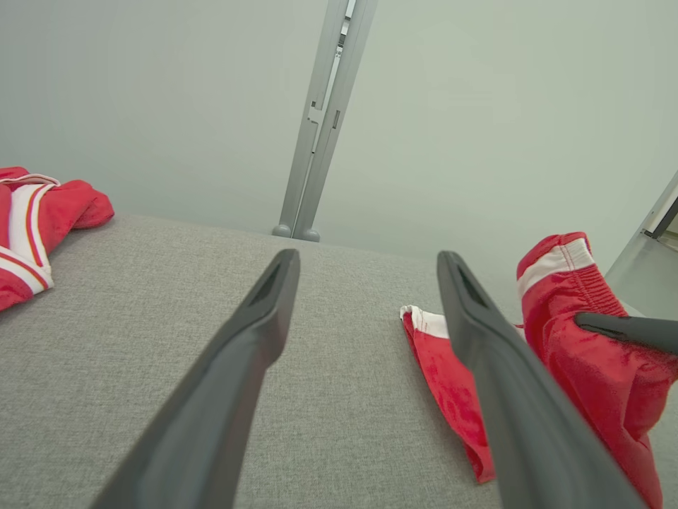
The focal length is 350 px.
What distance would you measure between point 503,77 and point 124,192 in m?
0.79

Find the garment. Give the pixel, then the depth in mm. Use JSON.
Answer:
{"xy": [583, 354], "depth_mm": 215}

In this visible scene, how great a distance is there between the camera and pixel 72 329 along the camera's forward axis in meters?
0.24

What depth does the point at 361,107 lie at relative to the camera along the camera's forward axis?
658mm

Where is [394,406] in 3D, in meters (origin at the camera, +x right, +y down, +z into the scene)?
(0.041, 0.110, 0.253)

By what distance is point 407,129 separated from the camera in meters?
0.69

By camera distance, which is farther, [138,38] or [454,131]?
[454,131]

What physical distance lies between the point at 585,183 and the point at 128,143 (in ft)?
3.40

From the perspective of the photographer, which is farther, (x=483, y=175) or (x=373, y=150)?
(x=483, y=175)

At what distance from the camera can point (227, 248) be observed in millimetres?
383

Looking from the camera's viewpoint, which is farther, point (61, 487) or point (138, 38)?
point (138, 38)

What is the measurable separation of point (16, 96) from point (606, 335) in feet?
2.77

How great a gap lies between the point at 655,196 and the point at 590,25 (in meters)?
0.55

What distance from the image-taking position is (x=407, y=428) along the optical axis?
0.789ft

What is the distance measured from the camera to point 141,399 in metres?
0.21

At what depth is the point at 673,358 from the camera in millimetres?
184

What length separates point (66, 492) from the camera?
0.17 meters

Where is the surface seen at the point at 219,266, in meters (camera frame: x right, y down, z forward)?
(-0.116, 0.012, 0.344)
